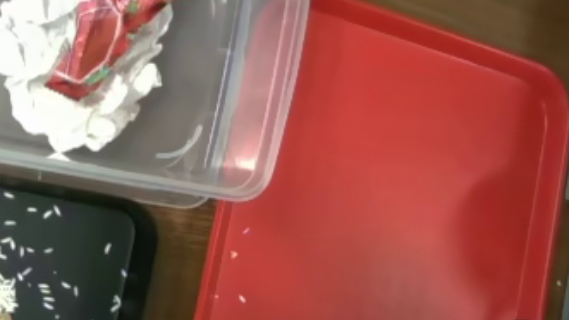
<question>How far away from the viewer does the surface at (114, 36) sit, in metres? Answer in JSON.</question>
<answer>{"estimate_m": 0.33}</answer>
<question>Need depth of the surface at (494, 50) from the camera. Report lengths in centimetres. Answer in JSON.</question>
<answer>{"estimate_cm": 48}</answer>
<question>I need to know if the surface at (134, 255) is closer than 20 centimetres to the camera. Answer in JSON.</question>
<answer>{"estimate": false}</answer>
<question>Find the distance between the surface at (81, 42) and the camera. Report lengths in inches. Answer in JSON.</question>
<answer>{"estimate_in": 13}</answer>
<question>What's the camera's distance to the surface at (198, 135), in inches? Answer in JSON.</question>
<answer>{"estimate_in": 15}</answer>
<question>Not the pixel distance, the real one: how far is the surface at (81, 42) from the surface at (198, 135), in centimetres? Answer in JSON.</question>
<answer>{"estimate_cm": 10}</answer>
